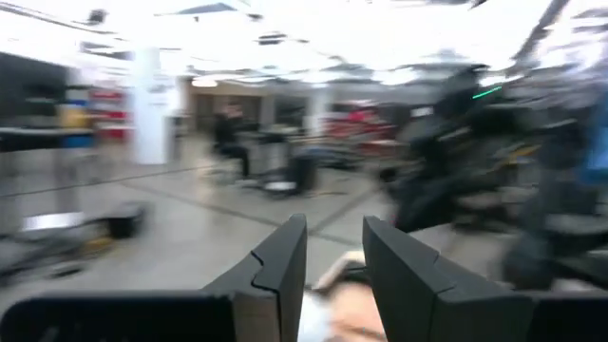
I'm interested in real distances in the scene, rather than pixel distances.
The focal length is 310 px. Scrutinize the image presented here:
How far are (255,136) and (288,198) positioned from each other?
1.032 metres

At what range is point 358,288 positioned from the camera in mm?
719

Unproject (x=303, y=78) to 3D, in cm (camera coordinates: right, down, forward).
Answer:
(-5.8, -174.7, 563.0)

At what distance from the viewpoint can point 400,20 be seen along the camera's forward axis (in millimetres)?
4818

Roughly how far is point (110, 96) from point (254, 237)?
4.024m

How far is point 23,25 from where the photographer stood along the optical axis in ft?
12.440

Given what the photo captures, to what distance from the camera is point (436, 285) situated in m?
0.061

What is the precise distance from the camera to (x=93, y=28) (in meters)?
4.470

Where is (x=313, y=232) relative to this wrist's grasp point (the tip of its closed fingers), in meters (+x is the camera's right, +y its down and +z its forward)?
(0.057, 0.598, 3.152)

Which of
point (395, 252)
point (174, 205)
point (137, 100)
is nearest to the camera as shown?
point (395, 252)

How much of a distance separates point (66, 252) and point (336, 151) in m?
4.408

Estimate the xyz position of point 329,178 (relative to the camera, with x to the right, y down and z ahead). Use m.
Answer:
(0.425, 0.080, 5.832)

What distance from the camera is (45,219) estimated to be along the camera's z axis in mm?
2657

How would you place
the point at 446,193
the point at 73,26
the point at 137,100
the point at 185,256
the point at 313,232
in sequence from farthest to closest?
the point at 137,100 → the point at 73,26 → the point at 313,232 → the point at 185,256 → the point at 446,193

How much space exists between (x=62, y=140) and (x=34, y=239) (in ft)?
2.716

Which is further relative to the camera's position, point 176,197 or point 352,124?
point 352,124

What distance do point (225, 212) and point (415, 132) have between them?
3.469 m

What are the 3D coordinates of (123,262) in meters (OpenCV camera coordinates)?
(-1.411, 0.686, 2.357)

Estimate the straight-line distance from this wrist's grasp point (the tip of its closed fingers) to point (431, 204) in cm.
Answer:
29.3

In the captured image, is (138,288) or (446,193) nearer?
(446,193)

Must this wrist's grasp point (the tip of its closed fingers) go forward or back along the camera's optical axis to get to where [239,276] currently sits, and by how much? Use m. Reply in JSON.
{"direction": "back", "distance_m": 0.045}

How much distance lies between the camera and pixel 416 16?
4762 mm

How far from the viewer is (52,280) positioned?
2.077m

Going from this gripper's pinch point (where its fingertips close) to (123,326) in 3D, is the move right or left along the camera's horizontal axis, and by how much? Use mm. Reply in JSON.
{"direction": "left", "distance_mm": 32}

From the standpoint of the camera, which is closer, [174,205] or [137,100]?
[174,205]

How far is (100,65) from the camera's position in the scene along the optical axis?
15.914 ft

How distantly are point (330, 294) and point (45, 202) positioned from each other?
373.0 cm
